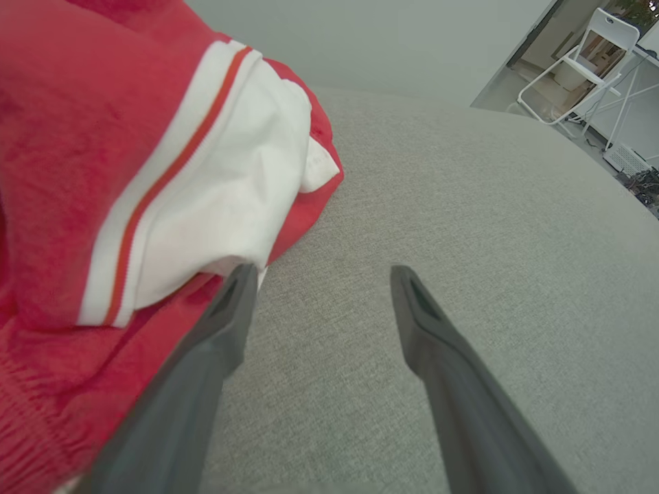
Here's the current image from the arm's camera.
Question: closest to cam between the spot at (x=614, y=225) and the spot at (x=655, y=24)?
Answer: The spot at (x=614, y=225).

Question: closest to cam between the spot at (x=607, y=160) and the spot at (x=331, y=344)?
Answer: The spot at (x=331, y=344).

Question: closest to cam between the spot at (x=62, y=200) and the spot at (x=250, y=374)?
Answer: The spot at (x=62, y=200).

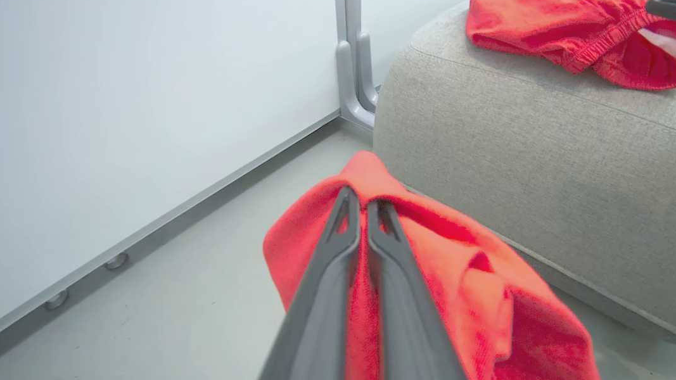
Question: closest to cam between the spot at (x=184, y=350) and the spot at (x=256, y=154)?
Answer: The spot at (x=184, y=350).

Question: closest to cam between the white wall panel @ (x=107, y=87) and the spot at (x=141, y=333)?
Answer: The white wall panel @ (x=107, y=87).

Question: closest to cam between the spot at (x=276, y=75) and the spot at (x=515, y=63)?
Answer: The spot at (x=515, y=63).

